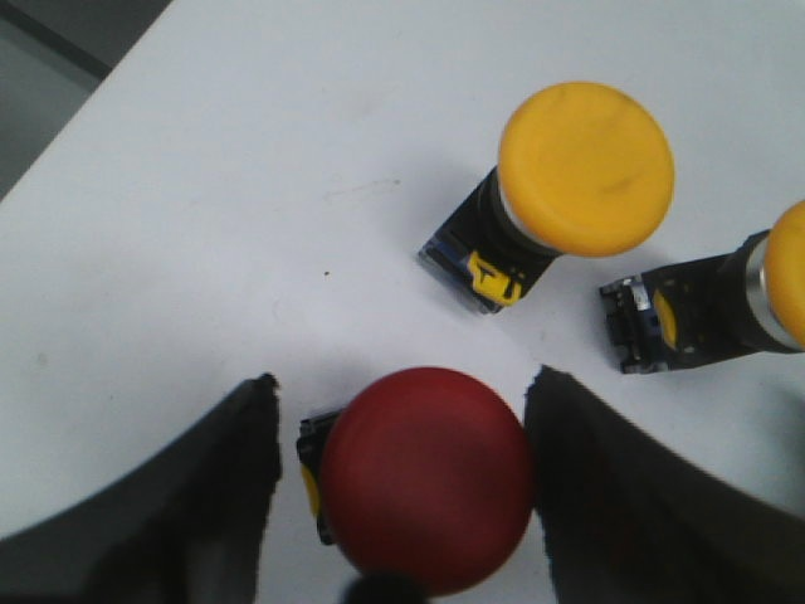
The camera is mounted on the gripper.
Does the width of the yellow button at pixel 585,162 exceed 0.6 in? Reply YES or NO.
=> YES
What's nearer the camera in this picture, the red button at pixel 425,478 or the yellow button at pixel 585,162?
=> the red button
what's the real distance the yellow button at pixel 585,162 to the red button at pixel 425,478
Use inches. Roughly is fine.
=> 3 in
